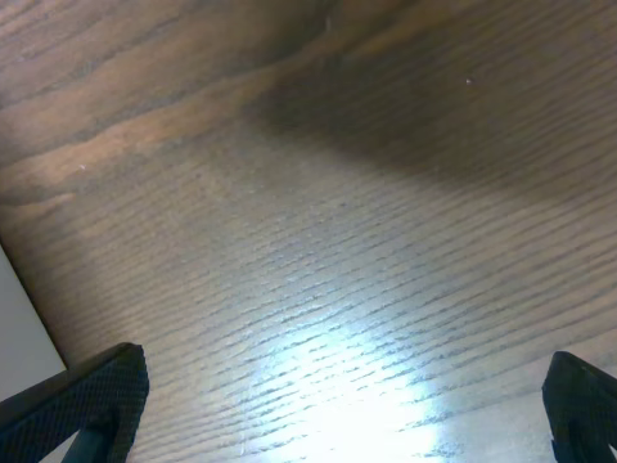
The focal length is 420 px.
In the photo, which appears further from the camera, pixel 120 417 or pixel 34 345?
pixel 34 345

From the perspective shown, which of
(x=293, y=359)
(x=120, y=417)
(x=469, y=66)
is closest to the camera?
(x=120, y=417)

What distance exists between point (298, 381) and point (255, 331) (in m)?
0.03

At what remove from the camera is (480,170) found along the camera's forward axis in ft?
0.56

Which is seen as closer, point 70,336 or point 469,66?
point 469,66

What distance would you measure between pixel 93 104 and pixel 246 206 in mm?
83

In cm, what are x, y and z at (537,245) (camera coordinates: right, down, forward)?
(9.7, 0.6, 16.9)

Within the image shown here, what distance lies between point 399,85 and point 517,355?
128mm

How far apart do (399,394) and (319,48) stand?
6.13 inches

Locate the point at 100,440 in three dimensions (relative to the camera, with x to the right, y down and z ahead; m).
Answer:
(-0.042, 0.042, 0.087)

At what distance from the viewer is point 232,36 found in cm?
18.0

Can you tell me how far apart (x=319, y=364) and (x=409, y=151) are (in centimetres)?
10.4

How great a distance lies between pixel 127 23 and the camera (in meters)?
0.19

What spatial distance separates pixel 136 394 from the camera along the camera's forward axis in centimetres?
9.7

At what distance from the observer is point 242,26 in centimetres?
17.8

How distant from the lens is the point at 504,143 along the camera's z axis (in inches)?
6.57

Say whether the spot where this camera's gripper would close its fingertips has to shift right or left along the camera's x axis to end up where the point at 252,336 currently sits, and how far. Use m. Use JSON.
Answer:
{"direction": "left", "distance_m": 0.032}

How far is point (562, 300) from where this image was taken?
170mm

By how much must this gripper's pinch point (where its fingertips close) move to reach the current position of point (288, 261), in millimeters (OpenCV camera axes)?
(-15, -21, 93)

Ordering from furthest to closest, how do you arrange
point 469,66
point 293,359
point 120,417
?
point 293,359 > point 469,66 > point 120,417

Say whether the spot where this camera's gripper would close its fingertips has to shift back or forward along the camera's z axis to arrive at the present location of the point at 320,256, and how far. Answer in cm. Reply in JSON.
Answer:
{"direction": "forward", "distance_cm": 9.0}

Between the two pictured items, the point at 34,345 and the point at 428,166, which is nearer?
the point at 428,166

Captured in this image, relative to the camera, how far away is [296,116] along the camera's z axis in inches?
7.06

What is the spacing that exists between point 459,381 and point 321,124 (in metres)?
0.13

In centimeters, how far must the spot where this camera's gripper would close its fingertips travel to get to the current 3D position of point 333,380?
10.2

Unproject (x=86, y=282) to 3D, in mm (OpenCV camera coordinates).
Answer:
(-104, 24, 204)

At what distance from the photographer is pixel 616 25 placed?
0.507 feet
